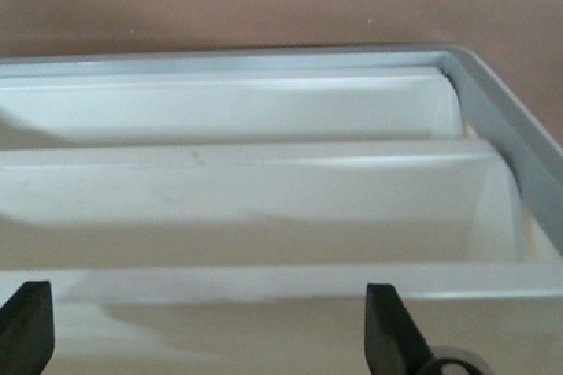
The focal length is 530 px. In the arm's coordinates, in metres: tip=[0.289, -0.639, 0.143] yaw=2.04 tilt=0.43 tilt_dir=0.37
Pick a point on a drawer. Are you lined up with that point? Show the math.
Drawer: at (211, 288)
Spot straight below the gripper: (209, 313)
Gap right in the image ≈ 0.003 m
Gap up in the image ≈ 0.017 m
Image right, in the arm's axes = (cos(yaw), sin(yaw)) = (cos(2.04), sin(2.04)) = (-0.452, 0.892)
Image up, in the arm's axes = (-sin(yaw), cos(yaw)) = (-0.892, -0.452)
Move = gap right × image right + gap up × image up = 0.003 × (-0.452, 0.892) + 0.017 × (-0.892, -0.452) = (-0.017, -0.005) m
Goal = tip + move = (0.289, -0.639) + (-0.017, -0.005) = (0.272, -0.644) m
Length of the move = √((-0.017)² + (-0.005)²) = 0.018 m
Lined up (within 0.02 m)? 0.018 < 0.02, so yes
